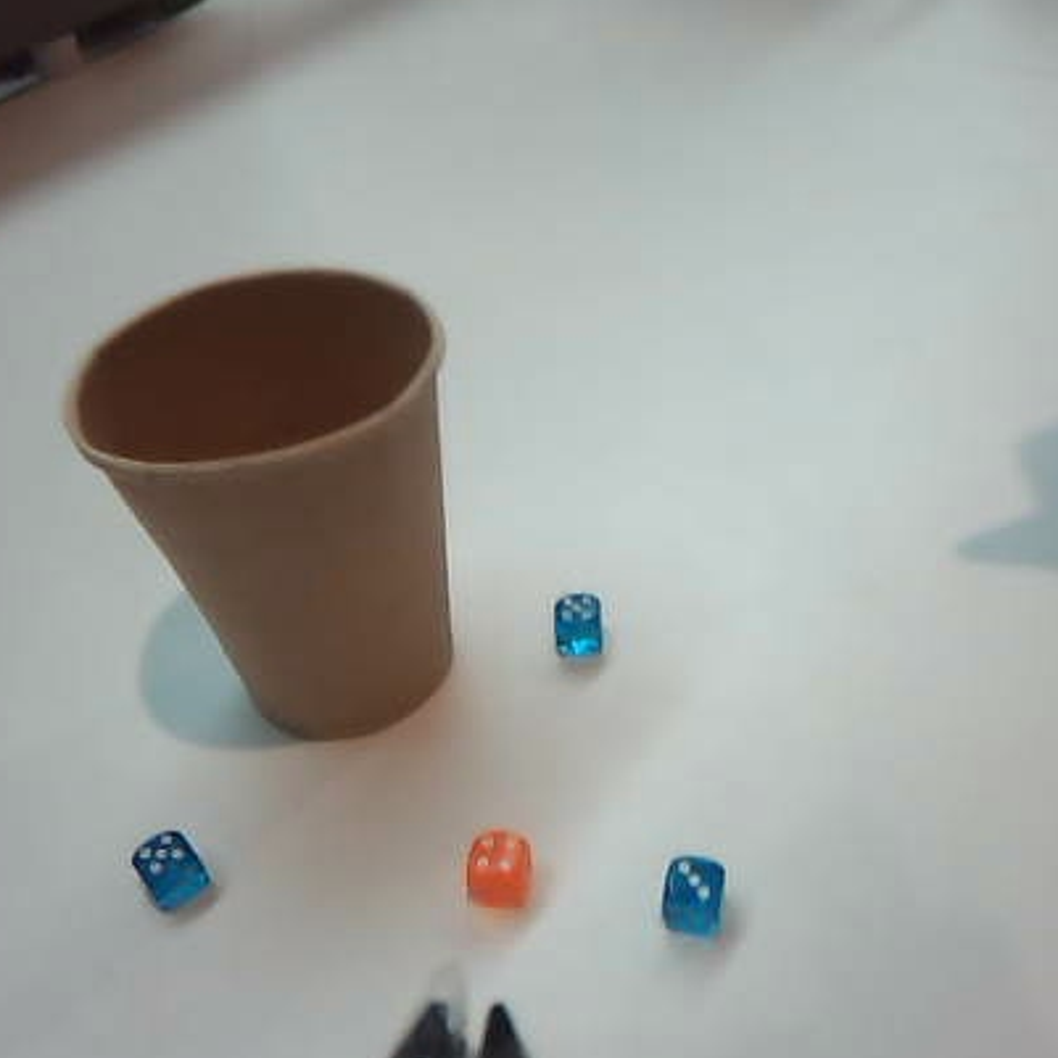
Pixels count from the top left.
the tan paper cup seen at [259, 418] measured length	11 cm.
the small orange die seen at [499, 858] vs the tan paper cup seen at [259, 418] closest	The small orange die.
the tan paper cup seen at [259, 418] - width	6 cm.
